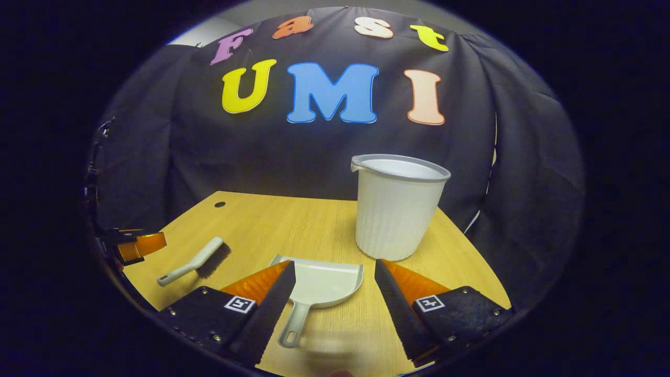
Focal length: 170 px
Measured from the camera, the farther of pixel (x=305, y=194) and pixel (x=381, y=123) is pixel (x=305, y=194).
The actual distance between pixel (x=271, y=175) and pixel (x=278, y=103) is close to 333 mm.
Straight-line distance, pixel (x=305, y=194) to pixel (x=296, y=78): 543 mm.
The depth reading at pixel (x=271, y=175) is 646 mm.
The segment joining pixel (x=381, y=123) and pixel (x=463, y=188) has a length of 497 mm.
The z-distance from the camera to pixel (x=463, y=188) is 606 mm.
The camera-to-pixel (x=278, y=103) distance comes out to 538 mm.
